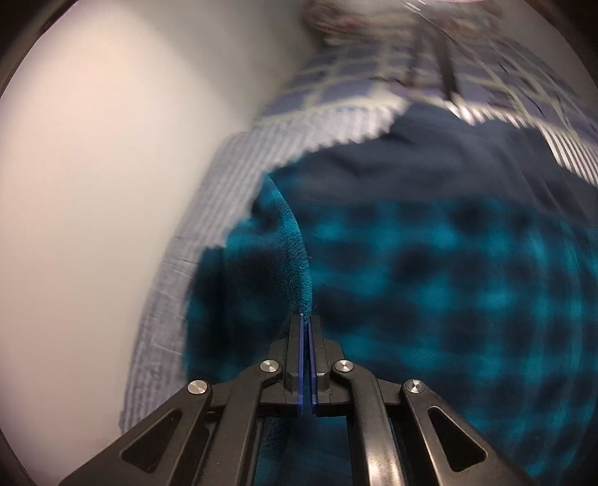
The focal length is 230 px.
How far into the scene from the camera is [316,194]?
25.7 centimetres

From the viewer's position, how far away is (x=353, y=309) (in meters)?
0.180

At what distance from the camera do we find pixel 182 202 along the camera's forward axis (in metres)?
0.406

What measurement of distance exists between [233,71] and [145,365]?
66.5 centimetres

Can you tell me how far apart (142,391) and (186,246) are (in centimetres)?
25.7

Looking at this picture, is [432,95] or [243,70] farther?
[243,70]

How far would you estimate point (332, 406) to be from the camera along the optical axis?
6.0 centimetres

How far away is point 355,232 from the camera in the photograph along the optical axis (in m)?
0.213

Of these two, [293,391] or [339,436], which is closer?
[293,391]

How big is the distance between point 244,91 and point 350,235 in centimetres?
52.0

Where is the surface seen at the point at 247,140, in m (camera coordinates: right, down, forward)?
(-0.101, -0.221, 0.390)

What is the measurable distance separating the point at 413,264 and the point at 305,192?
150 millimetres

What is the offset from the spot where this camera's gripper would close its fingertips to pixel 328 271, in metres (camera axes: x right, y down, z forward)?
(0.024, -0.023, 0.076)

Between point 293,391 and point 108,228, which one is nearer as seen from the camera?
point 293,391

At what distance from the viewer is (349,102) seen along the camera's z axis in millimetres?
340

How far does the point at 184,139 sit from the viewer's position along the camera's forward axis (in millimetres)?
379

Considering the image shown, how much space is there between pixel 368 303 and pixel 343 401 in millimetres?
123

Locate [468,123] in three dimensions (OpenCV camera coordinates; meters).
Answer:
(0.220, -0.175, 0.203)

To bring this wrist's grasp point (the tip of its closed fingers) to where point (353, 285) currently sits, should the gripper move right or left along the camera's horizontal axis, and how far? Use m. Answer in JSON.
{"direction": "right", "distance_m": 0.043}

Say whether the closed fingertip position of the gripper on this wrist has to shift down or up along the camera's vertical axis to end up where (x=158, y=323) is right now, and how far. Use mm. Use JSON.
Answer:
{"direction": "down", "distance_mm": 65}

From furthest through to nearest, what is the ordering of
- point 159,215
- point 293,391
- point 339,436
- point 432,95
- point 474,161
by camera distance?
point 159,215 → point 432,95 → point 474,161 → point 339,436 → point 293,391

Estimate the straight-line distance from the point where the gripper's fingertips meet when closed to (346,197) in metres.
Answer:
0.155

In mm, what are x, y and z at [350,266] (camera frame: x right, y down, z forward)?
(43, 9, 198)

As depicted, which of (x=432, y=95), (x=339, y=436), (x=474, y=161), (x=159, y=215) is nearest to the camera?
(x=339, y=436)

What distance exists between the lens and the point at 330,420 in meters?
0.135

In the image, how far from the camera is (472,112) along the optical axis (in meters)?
0.214

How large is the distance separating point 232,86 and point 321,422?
649 mm
